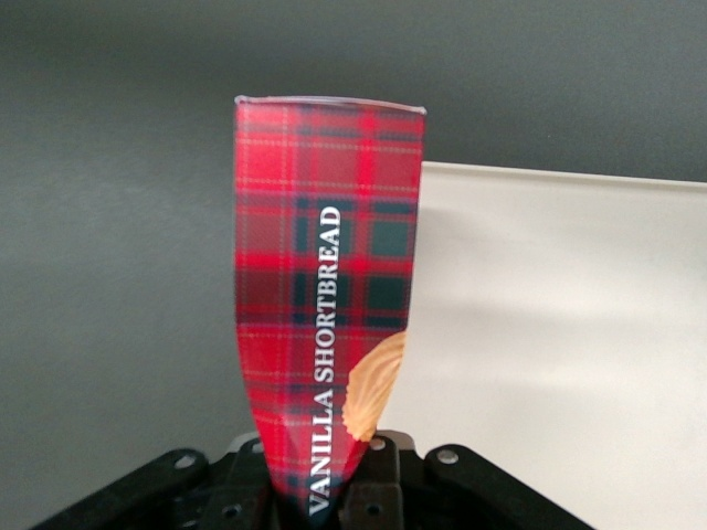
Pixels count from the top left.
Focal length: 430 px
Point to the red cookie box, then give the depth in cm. (326, 298), 10 cm
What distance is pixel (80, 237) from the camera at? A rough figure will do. About 28 cm.
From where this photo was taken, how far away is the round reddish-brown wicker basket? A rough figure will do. No round reddish-brown wicker basket in view.
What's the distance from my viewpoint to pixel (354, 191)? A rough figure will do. About 9 cm.
